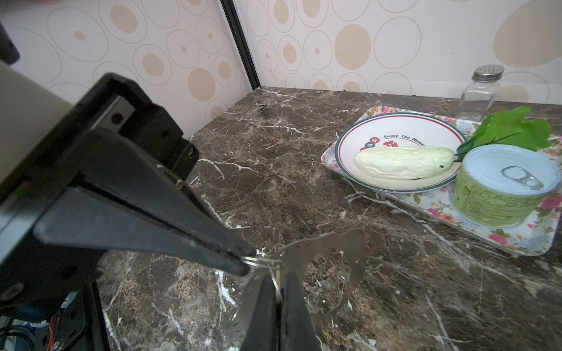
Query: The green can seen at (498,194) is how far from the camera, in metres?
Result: roughly 0.210m
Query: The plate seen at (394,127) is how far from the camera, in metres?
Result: roughly 0.391m
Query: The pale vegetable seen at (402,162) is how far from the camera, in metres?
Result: roughly 0.286m
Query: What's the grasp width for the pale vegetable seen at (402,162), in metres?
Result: roughly 0.046m
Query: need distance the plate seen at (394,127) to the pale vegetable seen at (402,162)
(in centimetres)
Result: roughly 13.7cm
